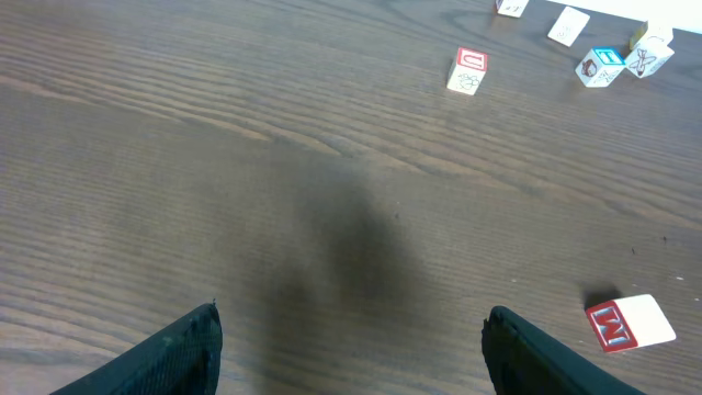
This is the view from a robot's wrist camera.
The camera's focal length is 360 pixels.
Suppose scene points in front of the lens get negative z values. Which object's z is the maximum of the two, the white block near x=603, y=65 or the small cream wooden block near x=627, y=319?
1. the white block
2. the small cream wooden block
Answer: 2. the small cream wooden block
On a round trip from its current spot to the small cream wooden block near x=627, y=319 and back, does the gripper's outbound leg head left in the camera view?
1. yes
2. no
Answer: 2. no
